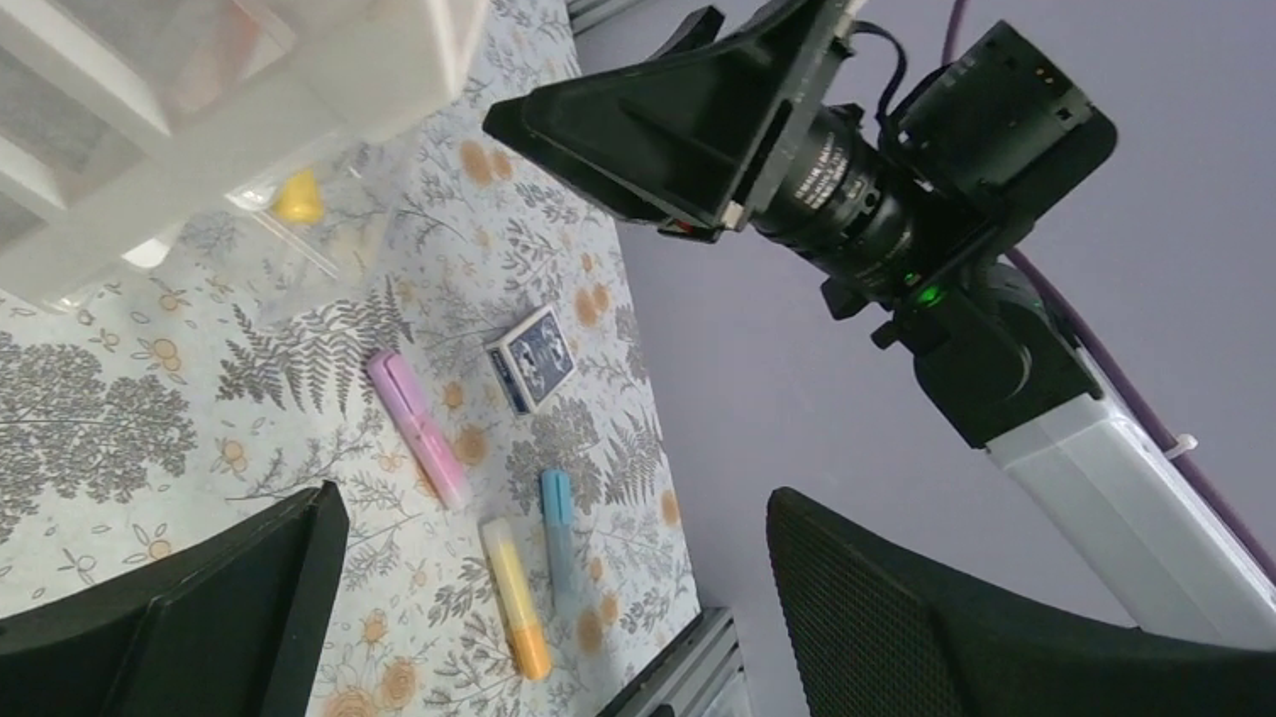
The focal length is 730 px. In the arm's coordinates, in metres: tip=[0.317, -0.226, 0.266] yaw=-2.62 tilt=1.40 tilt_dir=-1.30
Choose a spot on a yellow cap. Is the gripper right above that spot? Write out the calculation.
Yellow cap: pixel (300, 199)
Where the gripper would land: (7, 588)
Error right in the picture ≈ 0.033 m
Error up in the picture ≈ 0.164 m
Picture right, in the arm's axes = (cos(yaw), sin(yaw)) = (cos(-2.62), sin(-2.62)) = (-0.867, -0.498)
Picture up, in the arm's axes = (-sin(yaw), cos(yaw)) = (0.498, -0.867)
Move = error right × picture right + error up × picture up = 0.033 × (-0.867, -0.498) + 0.164 × (0.498, -0.867) = (0.053, -0.159) m
New position = tip + move = (0.317, -0.226) + (0.053, -0.159) = (0.370, -0.385) m
Length of the move = √(0.053² + (-0.159)²) = 0.168 m
Lined up (within 0.02 m)? 0.168 ≥ 0.02, so no
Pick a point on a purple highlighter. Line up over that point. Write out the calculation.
Purple highlighter: pixel (395, 382)
Where the gripper would land: (7, 588)
Error right in the picture ≈ 0.172 m
Error up in the picture ≈ 0.148 m
Picture right, in the arm's axes = (cos(yaw), sin(yaw)) = (cos(-2.62), sin(-2.62)) = (-0.867, -0.498)
Picture up, in the arm's axes = (-sin(yaw), cos(yaw)) = (0.498, -0.867)
Move = error right × picture right + error up × picture up = 0.172 × (-0.867, -0.498) + 0.148 × (0.498, -0.867) = (-0.075, -0.214) m
New position = tip + move = (0.317, -0.226) + (-0.075, -0.214) = (0.242, -0.440) m
Length of the move = √((-0.075)² + (-0.214)²) = 0.227 m
Lined up already (within 0.02 m)? 0.227 ≥ 0.02, so no
